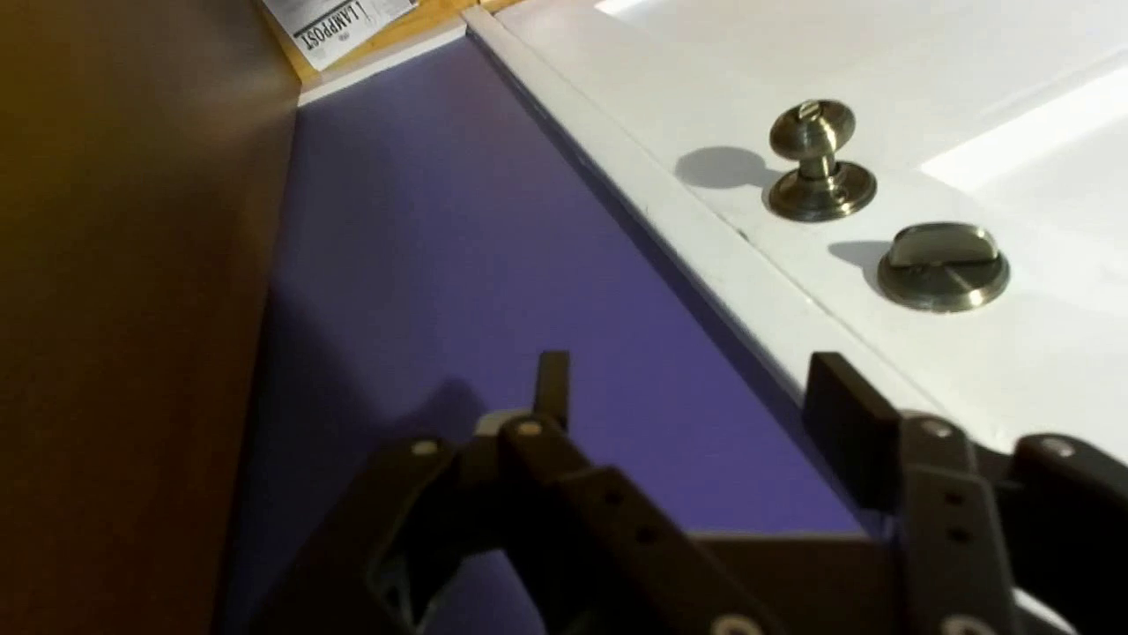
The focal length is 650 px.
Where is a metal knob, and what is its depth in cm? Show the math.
Pixel: (824, 190)
Endpoints: (822, 100), (822, 220)
Apparent span = 220 - 100 = 120 px
True span ≈ 7.5 cm
Distance from the camera = focal length · true span / apparent span = 650 · 7.5 / 120 = 40.6 cm
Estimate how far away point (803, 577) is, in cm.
8.8
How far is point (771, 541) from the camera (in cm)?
9.6
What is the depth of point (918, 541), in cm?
8.6
